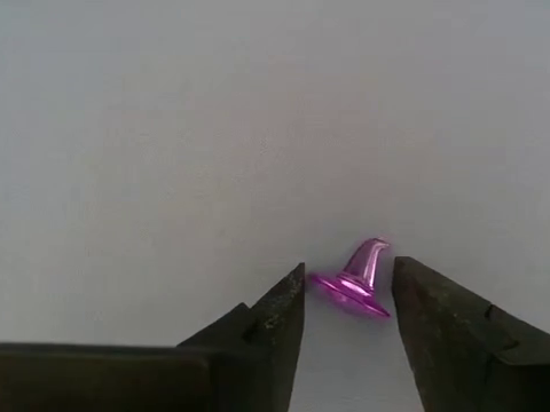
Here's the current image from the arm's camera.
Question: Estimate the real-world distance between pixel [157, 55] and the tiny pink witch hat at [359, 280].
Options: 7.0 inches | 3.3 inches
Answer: 3.3 inches

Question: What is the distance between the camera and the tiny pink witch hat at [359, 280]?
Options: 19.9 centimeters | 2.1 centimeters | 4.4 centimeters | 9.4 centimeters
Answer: 9.4 centimeters

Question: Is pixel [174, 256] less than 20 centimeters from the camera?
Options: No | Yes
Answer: Yes

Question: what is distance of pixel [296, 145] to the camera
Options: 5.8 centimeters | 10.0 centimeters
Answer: 10.0 centimeters

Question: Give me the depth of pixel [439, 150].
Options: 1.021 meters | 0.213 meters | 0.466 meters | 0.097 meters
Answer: 0.097 meters

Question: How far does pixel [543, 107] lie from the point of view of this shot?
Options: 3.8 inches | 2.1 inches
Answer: 3.8 inches

